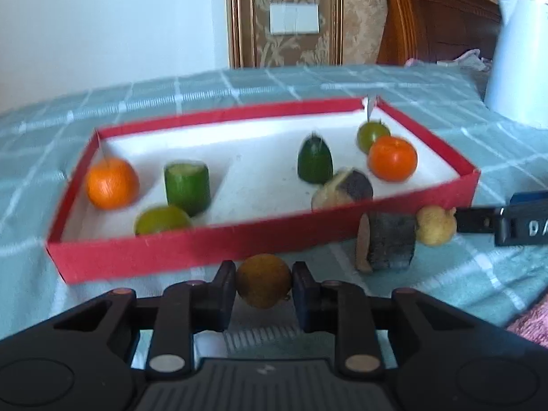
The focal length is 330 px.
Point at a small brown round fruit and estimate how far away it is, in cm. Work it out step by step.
Pixel: (263, 281)
Edges: (264, 253), (264, 309)
Span in pixels = 309 - 253 = 56 px
True span: about 2.4 cm
Depth = focal length * true span / span in pixels = 330 * 2.4 / 56 = 14.1 cm
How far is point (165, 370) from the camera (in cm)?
5.9
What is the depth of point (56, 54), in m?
0.675
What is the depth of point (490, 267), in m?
0.183
